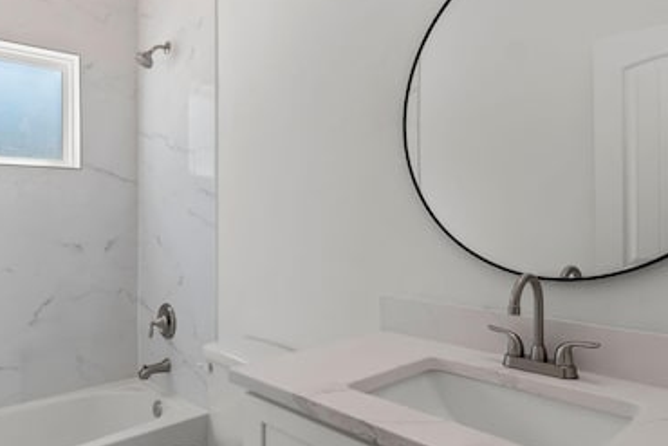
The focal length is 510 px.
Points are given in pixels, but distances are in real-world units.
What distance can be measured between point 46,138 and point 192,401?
1482 millimetres

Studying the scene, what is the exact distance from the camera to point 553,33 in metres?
1.17

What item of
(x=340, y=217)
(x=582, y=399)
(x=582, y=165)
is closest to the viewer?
(x=582, y=399)

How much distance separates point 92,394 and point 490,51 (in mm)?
2367

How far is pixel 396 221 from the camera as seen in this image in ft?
4.81

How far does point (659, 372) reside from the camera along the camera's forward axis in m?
0.98

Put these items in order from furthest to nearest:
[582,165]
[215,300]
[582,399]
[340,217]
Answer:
[215,300] → [340,217] → [582,165] → [582,399]

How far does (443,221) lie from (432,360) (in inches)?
14.3

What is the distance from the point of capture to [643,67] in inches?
41.0

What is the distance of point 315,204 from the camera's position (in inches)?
67.2

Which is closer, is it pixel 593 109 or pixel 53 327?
pixel 593 109

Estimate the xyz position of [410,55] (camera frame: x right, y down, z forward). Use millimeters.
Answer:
(214, -470, 1445)

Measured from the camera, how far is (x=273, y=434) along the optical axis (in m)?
1.00

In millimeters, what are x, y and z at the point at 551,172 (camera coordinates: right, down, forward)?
(489, -113, 1166)

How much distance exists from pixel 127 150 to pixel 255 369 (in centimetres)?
203

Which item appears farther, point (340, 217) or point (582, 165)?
point (340, 217)

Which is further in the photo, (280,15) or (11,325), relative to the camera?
(11,325)

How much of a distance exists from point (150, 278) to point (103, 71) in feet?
3.61

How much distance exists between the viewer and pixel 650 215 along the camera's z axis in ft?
3.38

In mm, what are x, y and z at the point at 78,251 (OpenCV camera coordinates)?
(-1288, 147, 2538)

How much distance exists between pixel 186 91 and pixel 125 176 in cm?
66

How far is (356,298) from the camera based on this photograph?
5.15 feet

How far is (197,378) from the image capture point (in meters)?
2.28
